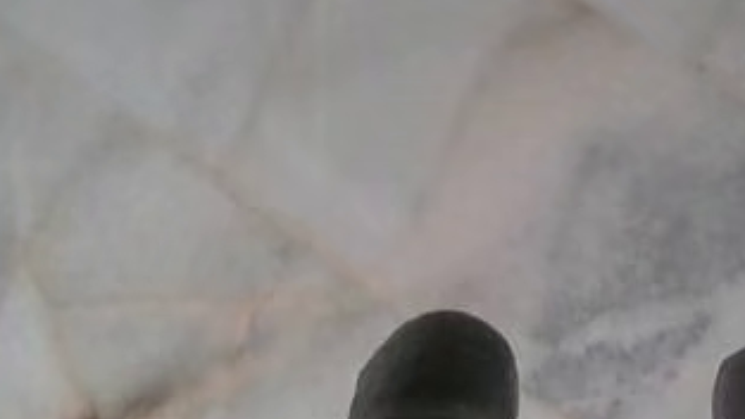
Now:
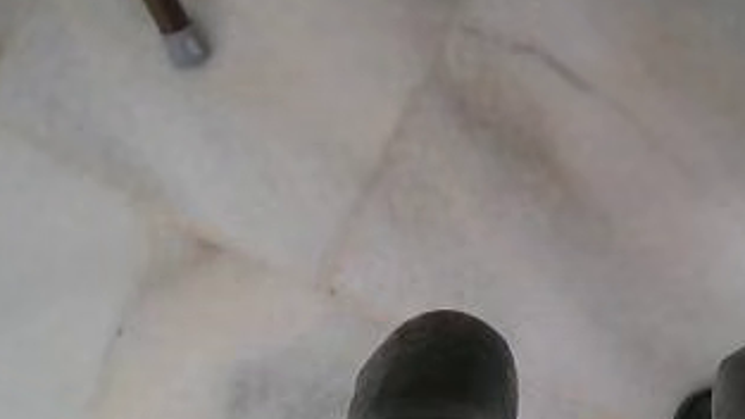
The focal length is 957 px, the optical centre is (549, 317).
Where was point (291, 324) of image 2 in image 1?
[654, 96]
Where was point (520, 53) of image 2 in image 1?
out of view
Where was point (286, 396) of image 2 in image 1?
[637, 167]
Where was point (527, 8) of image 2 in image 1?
out of view
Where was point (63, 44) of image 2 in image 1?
out of view
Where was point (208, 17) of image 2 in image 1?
out of view
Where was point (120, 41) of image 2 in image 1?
out of view
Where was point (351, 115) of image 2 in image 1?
out of view
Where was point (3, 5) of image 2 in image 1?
out of view
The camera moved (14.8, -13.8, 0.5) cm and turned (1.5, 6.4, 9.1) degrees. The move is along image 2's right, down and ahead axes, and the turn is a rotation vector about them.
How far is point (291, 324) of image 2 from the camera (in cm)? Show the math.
In image 1: (654, 96)
Lens distortion: small
Without the rotation = (654, 96) rotated by (-1.5, -6.4, -9.1) degrees = (513, 118)
Disparity in x = 513 - 291 = 222 px
Pixels from centre = 513 - 549 = -36 px
Depth = (focal length * move right - pixels from centre * move ahead) / disparity = (957 * 14.8 - (-36) * 0.5) / 222 = (14163.6 - (-18)) / 222 = 14181.6 / 222 = 63.9 cm
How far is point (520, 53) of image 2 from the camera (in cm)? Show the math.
In image 1: out of view, so can't triangulate
Estimated depth ≈ 61.9 cm
